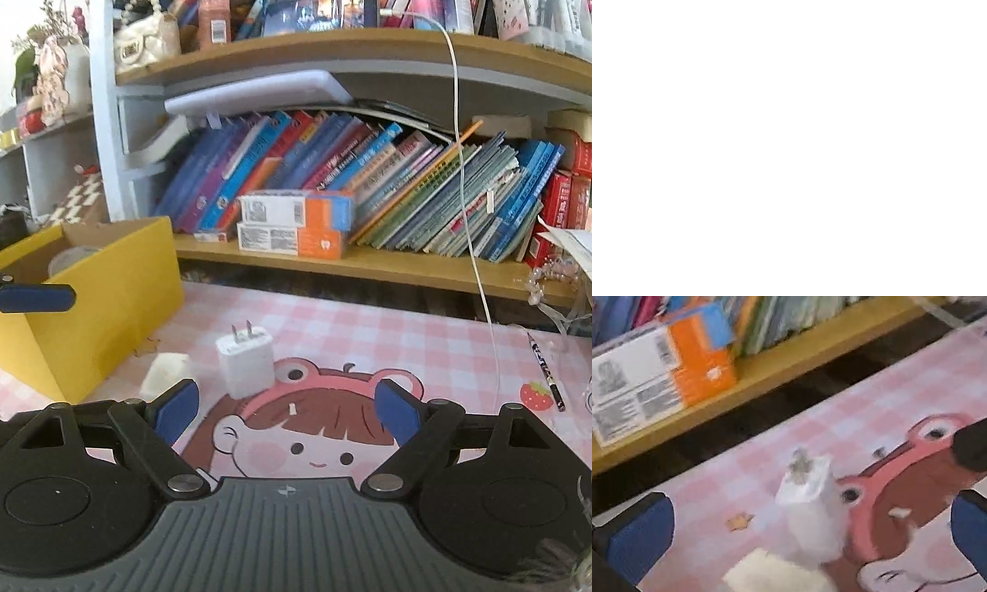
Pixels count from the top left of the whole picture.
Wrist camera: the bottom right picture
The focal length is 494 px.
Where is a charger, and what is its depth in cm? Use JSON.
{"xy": [813, 507], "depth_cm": 26.9}
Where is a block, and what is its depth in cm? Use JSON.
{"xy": [773, 584], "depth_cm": 22.8}
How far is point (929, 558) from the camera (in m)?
0.26
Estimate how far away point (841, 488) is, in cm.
34.9
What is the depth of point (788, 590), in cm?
22.3
